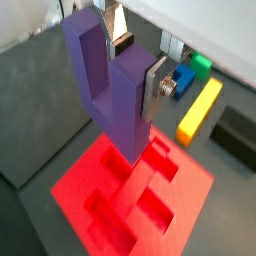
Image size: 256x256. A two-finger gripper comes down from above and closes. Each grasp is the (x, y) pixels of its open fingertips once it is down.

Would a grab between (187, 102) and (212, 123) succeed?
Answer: Yes

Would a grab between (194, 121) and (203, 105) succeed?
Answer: No

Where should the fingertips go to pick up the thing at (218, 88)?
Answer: [[189, 106], [208, 120]]

